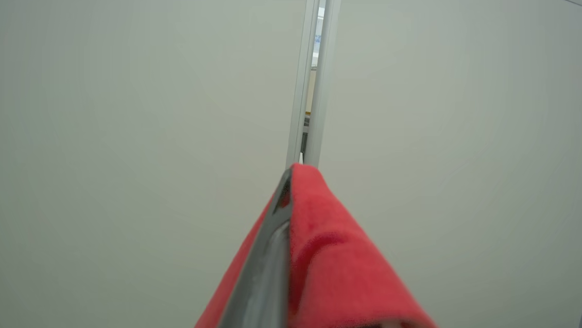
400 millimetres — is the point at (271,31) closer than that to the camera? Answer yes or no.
no

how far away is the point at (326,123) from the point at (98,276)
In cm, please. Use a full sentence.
The estimated distance from the point at (326,123) to the point at (98,276) is 61.4 centimetres.

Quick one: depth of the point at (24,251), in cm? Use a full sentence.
The distance between the lens and the point at (24,251) is 52.0 centimetres.

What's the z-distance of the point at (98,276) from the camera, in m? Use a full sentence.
The camera is separated from the point at (98,276) by 0.551 metres.

